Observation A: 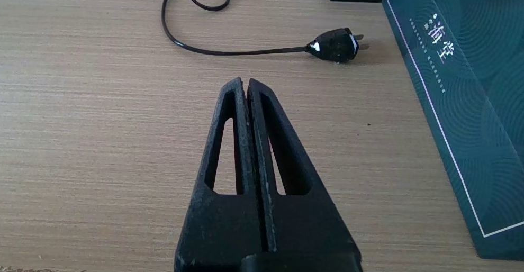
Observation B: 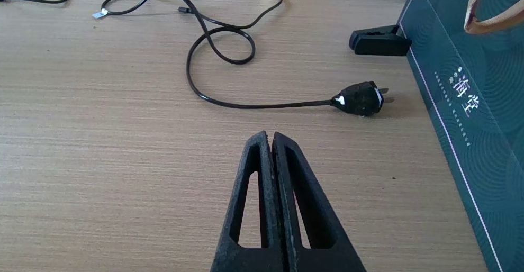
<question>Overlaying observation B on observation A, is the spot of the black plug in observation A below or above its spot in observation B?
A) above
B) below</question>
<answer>A</answer>
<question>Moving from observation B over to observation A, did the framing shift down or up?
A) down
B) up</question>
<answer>A</answer>
